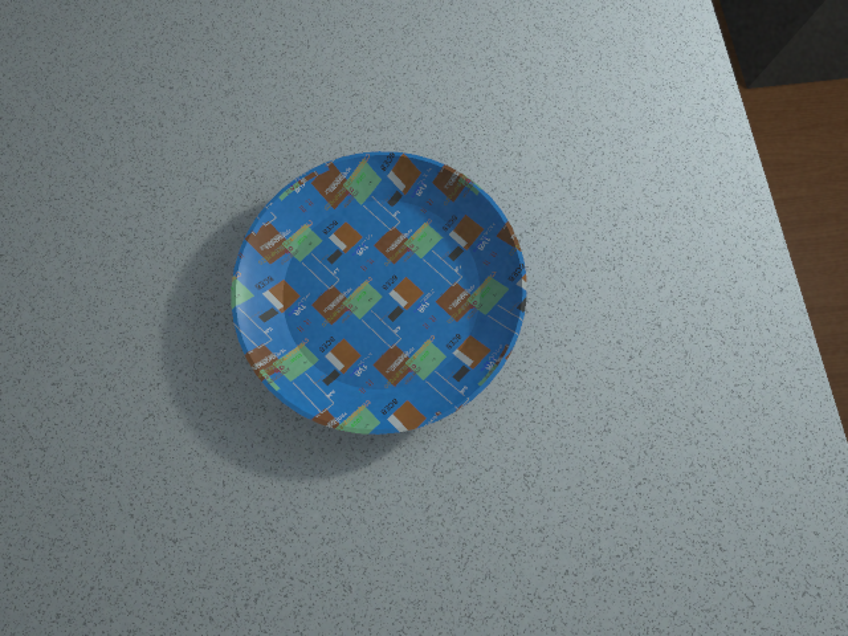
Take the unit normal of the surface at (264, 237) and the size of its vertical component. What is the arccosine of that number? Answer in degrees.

36

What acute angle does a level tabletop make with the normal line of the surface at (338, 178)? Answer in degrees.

56

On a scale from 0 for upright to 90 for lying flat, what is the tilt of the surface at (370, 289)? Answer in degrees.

90

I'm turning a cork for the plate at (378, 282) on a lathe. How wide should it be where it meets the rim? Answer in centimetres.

20.5

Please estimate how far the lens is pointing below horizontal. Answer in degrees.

76

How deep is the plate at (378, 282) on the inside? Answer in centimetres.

1.9

